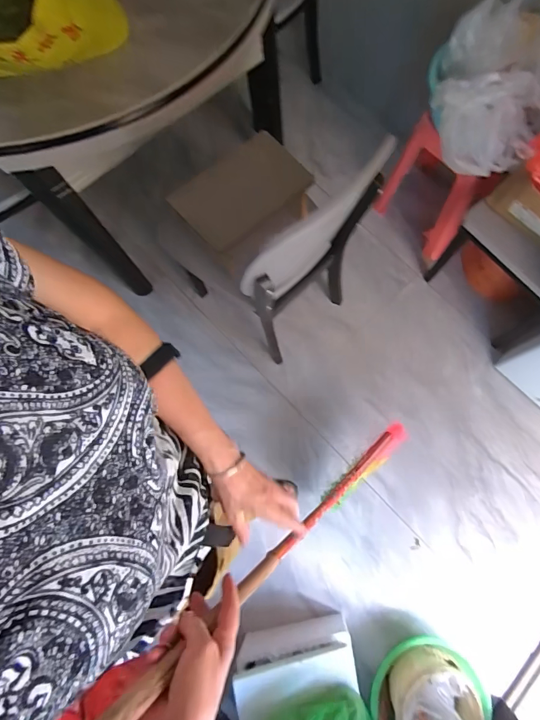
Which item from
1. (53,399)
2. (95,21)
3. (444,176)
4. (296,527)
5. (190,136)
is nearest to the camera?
(53,399)

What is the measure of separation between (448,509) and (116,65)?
1.564 meters

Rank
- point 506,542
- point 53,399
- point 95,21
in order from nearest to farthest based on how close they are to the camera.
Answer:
1. point 53,399
2. point 95,21
3. point 506,542

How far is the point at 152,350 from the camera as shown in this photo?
0.460m

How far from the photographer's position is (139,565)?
27.4 centimetres

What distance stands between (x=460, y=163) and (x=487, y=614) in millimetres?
1385

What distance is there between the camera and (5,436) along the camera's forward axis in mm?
225

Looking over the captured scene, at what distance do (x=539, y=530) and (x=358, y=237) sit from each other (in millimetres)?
1284

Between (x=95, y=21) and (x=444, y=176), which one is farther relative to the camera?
(x=444, y=176)

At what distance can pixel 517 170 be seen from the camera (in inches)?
35.78

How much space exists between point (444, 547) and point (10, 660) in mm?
1343

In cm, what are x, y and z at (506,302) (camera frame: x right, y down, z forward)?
(96.3, -23.3, 139.8)

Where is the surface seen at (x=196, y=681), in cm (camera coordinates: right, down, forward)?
(-5.7, 27.1, 34.6)

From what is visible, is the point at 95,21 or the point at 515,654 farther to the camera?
the point at 515,654

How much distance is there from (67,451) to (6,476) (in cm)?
3.5

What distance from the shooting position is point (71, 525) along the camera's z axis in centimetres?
24.9

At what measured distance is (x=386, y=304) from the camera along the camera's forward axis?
4.868 ft

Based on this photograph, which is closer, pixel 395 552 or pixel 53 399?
pixel 53 399

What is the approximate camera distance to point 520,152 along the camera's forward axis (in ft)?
2.717

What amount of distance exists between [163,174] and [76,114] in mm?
528

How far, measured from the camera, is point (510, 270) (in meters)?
1.103

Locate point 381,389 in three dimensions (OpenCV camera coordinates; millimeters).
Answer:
(427, 108, 1362)

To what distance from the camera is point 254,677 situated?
3.432ft
